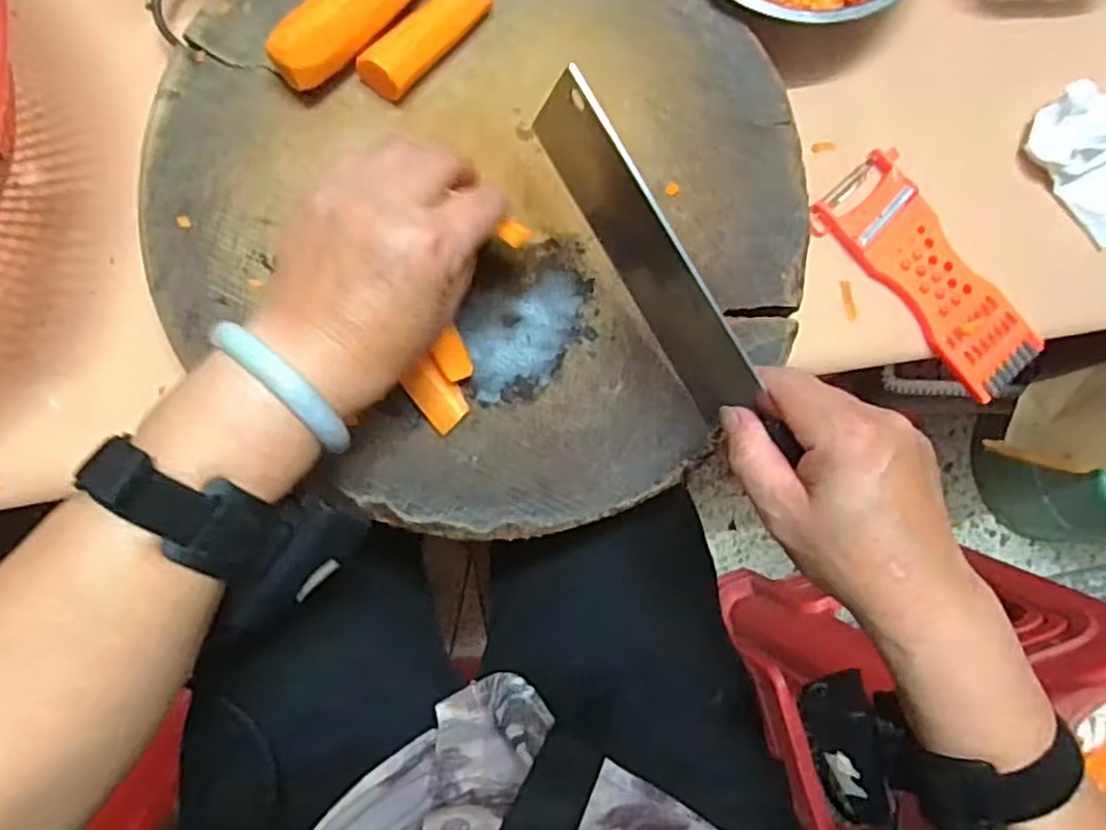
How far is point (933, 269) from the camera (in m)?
0.456
